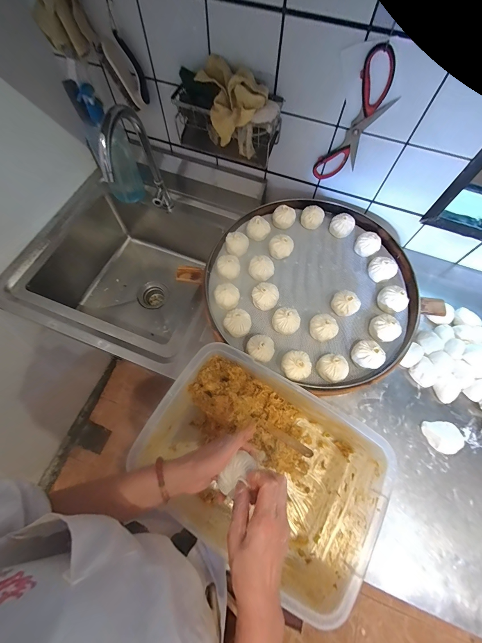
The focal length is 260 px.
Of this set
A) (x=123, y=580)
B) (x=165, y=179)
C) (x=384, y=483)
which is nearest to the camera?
(x=123, y=580)

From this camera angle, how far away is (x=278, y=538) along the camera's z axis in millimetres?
306

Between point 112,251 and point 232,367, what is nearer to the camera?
point 232,367

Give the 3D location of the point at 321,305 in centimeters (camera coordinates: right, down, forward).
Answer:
(19.6, -3.8, 63.3)

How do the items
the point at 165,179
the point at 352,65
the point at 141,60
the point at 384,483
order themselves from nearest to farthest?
the point at 384,483, the point at 352,65, the point at 141,60, the point at 165,179

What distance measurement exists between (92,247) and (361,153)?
891 mm

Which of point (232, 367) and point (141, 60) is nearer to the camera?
point (232, 367)

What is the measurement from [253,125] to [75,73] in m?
0.467

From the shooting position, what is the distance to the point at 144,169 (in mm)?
856

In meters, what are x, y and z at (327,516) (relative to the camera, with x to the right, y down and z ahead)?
(0.171, 0.385, 0.515)

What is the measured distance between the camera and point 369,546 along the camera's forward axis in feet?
1.293

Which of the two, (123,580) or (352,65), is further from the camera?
(352,65)

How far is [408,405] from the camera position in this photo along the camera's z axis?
0.599 meters

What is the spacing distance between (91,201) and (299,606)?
112.7cm

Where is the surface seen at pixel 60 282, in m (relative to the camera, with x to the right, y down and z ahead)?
(-0.584, -0.125, 0.839)

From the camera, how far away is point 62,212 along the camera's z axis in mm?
830

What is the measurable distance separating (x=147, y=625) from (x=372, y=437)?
0.392 m

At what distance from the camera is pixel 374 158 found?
0.595 meters

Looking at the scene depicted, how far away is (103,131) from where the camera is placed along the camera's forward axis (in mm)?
516

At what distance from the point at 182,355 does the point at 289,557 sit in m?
0.467

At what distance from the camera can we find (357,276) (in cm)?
65.7

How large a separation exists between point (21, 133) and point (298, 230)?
726 millimetres

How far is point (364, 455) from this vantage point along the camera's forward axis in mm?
509
